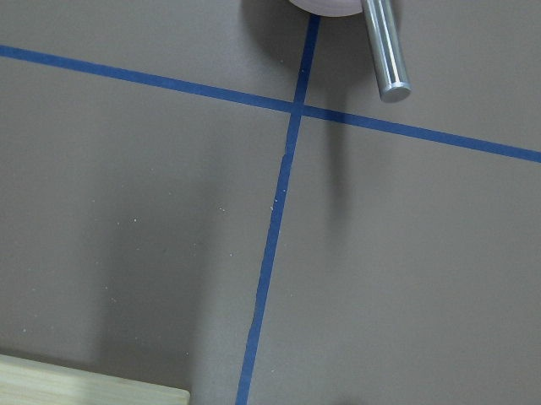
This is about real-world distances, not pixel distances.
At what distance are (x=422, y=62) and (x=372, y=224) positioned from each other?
0.164 m

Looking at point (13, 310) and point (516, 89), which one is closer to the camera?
point (13, 310)

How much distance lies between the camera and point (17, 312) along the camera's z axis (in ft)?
1.131

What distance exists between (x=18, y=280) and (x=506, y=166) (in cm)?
46.2

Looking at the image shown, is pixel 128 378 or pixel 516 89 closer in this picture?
pixel 128 378

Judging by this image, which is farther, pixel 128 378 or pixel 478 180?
pixel 478 180

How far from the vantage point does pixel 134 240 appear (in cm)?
35.3

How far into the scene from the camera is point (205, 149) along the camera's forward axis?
1.180 feet

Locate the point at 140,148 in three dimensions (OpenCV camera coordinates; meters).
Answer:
(-0.119, -0.048, 0.357)

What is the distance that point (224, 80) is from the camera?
0.364 m

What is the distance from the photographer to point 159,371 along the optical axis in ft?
1.141

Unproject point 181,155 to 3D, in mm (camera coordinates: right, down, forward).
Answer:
(-83, -42, 358)

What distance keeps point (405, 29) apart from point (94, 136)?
1.012 ft

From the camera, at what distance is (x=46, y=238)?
349 millimetres

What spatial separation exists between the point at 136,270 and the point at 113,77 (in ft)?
0.585

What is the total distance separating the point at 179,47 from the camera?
0.363 metres

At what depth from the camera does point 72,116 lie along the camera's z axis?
14.00 inches

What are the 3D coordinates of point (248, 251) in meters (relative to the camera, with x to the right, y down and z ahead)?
(-0.021, 0.046, 0.357)

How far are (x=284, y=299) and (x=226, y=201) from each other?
0.105 meters

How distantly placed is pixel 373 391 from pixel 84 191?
31.9 centimetres

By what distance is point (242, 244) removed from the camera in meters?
0.357
